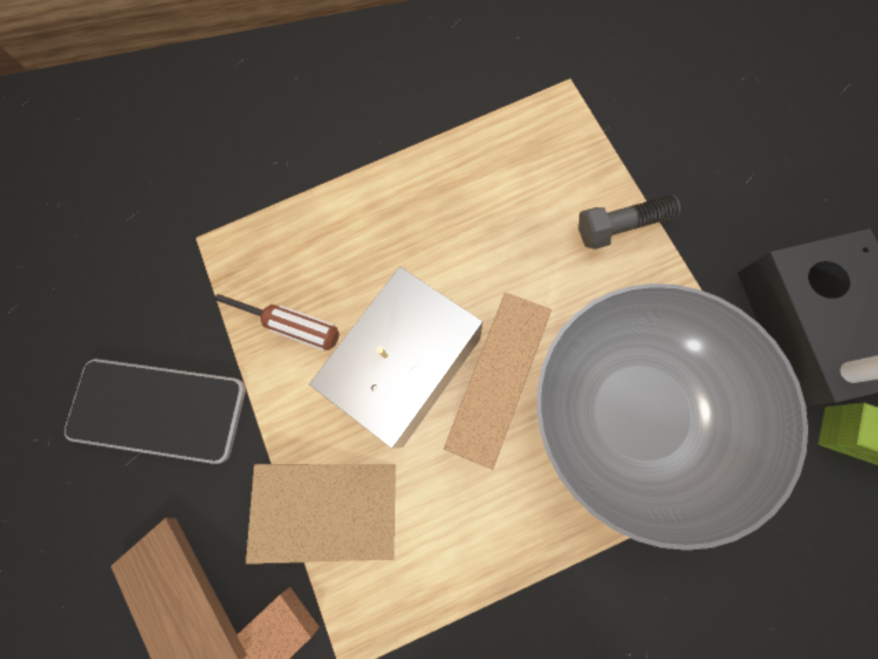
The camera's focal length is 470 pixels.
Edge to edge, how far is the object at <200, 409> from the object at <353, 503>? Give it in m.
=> 0.03 m
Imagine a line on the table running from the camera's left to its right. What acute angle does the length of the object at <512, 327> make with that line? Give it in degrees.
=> 68 degrees
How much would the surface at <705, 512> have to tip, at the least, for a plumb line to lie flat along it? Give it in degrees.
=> 35 degrees
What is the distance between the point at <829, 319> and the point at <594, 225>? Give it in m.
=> 0.18 m
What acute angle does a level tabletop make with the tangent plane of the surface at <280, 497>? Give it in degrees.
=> 9 degrees
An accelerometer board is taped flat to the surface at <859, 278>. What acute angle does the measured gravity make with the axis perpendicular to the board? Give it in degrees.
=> 0 degrees
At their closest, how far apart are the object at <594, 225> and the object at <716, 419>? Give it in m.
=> 0.06 m
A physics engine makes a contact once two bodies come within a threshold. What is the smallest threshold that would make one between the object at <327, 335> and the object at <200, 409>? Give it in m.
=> 0.05 m
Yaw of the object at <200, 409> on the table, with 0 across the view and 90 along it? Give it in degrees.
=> 8 degrees
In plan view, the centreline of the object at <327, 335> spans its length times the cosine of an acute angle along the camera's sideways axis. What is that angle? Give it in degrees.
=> 20 degrees
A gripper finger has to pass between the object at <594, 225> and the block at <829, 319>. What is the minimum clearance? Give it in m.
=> 0.07 m
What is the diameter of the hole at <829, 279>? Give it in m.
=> 0.03 m
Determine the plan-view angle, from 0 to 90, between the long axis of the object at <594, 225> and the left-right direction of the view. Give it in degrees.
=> 15 degrees
